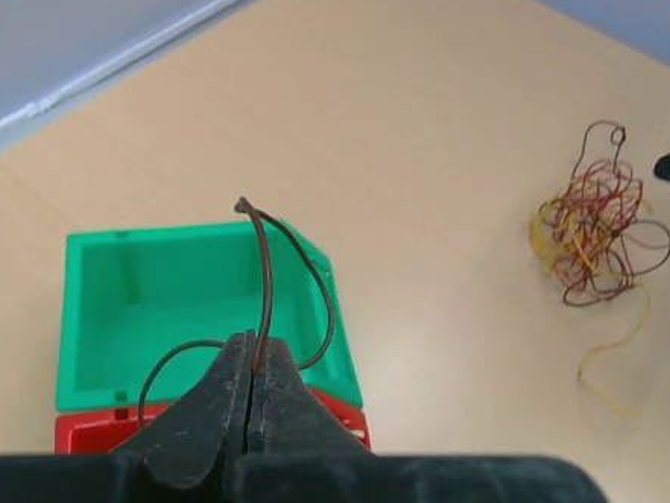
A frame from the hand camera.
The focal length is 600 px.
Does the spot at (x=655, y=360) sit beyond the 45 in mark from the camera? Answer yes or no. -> No
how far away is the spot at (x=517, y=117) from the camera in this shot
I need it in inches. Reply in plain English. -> The depth of the spot at (x=517, y=117) is 24.4 in.
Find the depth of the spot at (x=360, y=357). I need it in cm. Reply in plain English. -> In camera coordinates, the spot at (x=360, y=357) has a depth of 43.5 cm.
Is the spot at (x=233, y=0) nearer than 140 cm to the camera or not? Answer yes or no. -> Yes
